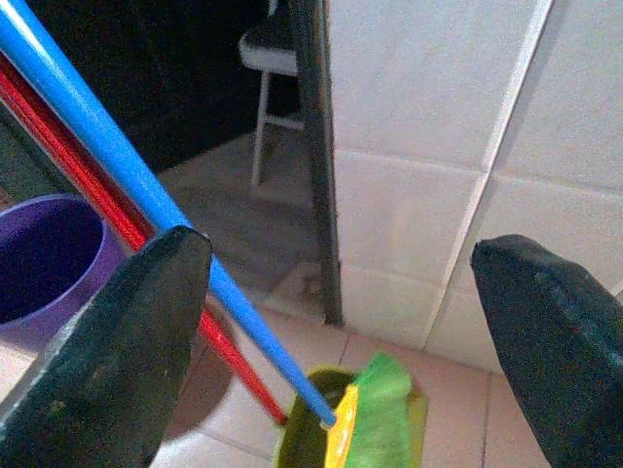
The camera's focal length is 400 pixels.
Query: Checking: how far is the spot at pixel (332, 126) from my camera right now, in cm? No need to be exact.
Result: 45 cm
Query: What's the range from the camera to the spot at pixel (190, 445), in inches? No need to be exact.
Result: 30 in
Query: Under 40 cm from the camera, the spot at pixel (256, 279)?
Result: No
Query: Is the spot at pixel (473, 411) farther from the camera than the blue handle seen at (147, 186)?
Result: Yes
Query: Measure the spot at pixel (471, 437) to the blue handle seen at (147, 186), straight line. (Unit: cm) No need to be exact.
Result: 74 cm
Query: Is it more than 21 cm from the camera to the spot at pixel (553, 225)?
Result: Yes
